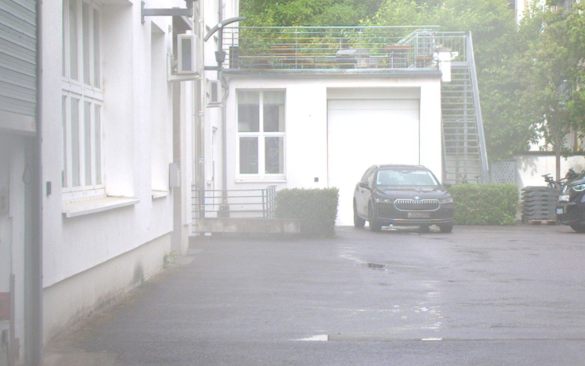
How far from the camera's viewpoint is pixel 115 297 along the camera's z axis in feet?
50.1

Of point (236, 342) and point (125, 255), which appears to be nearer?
point (236, 342)

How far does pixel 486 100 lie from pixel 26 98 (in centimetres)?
4195

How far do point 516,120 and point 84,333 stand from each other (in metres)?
39.5

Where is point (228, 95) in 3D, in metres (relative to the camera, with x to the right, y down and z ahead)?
(-1.42, -1.94, 35.30)

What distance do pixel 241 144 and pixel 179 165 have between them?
19.9m

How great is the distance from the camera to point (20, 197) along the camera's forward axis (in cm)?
1145

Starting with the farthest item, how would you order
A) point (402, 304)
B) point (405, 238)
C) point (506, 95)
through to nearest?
point (506, 95) → point (405, 238) → point (402, 304)

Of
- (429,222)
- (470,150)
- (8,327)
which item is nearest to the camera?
(8,327)

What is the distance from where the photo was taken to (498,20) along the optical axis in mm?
51783

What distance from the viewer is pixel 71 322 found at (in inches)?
502

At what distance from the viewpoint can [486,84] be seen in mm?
47816

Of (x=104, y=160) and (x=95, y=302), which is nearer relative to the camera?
(x=95, y=302)

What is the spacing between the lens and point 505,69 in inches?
2036

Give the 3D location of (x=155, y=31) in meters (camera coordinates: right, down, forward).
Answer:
(-1.59, -1.75, 18.39)

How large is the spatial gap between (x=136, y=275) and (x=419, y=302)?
9.92 feet

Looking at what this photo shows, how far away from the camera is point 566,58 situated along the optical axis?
47125mm

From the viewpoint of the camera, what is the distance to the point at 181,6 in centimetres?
2143

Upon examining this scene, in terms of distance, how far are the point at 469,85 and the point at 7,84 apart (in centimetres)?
3875

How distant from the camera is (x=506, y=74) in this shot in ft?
170

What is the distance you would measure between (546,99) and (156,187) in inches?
1169

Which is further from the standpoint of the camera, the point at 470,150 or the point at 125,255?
the point at 470,150

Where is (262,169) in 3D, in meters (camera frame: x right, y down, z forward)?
(-0.80, -0.34, 41.38)
